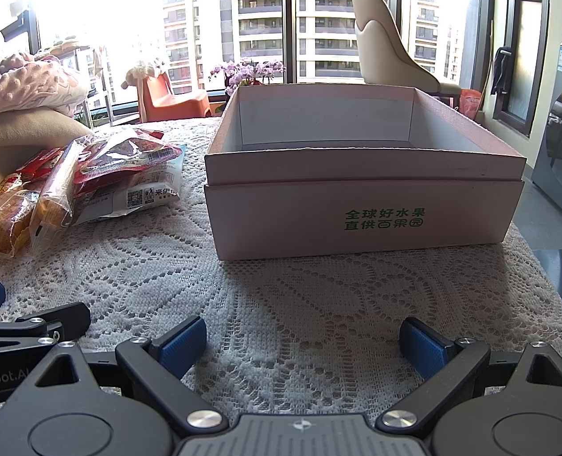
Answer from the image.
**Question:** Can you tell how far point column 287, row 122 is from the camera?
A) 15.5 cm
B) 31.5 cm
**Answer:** B

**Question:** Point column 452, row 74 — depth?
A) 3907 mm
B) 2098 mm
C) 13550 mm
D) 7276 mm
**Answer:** B

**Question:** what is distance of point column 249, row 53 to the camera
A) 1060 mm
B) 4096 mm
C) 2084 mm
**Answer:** C

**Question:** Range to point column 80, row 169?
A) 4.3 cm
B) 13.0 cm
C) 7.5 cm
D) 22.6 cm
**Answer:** D

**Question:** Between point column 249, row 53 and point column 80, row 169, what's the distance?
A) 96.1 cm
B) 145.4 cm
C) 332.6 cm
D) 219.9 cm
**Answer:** D

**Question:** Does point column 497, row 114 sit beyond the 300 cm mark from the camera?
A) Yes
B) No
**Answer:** B

